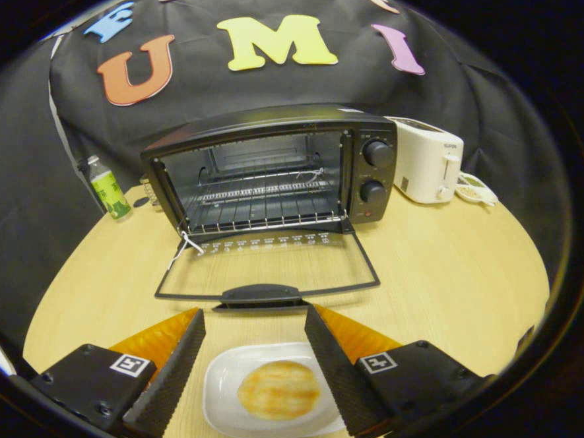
* **the handle @ 260,295 depth value:** 201 millimetres
* **the white plate @ 223,389 depth from viewpoint:** 141 millimetres
* **nearer the camera, the white toaster @ 427,162 or the toaster oven @ 276,168:** The white toaster
* **the spot at pixel 286,82/the spot at pixel 131,252 closer to camera:** The spot at pixel 131,252
* **the spot at pixel 116,351/the green-labelled bottle @ 109,194 closer to camera:** The spot at pixel 116,351
* **the spot at pixel 129,324 depth:** 199 millimetres
